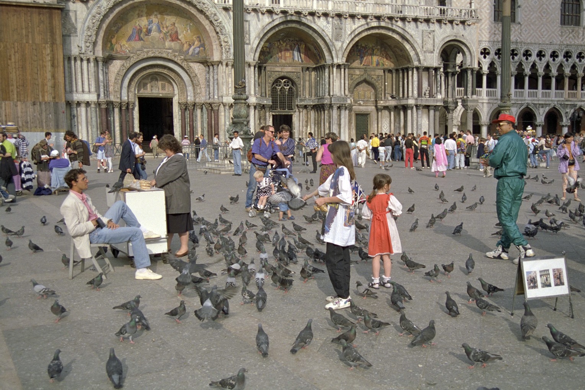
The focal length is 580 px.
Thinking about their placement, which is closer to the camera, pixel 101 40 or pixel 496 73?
pixel 101 40

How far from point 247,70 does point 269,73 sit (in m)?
2.62

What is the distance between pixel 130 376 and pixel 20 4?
23.7 m

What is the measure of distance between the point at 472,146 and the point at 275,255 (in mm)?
19575

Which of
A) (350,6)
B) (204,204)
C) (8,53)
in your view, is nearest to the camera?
(204,204)

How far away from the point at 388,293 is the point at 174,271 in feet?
9.08

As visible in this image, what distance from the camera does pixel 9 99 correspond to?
24.1 m

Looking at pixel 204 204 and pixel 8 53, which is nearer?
pixel 204 204

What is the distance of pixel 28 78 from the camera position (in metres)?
24.5

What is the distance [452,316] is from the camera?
5637 mm

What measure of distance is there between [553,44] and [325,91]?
1847 centimetres

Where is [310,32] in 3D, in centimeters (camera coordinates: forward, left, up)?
(3070, -97, 855)

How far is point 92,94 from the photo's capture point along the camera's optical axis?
26.8 metres

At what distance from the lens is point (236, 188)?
15922 mm

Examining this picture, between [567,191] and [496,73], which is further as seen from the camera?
[496,73]

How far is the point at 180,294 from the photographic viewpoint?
253 inches

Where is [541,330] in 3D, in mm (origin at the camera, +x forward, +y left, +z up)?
(5266, -2244, -1219)

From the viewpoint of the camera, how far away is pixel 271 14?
29.5m

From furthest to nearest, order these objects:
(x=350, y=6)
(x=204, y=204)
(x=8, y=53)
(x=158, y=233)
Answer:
(x=350, y=6), (x=8, y=53), (x=204, y=204), (x=158, y=233)

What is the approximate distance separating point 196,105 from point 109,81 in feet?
14.2

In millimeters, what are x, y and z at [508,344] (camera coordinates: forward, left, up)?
(4949, -1833, -1269)

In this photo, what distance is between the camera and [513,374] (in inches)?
172

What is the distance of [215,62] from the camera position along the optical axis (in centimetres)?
2902
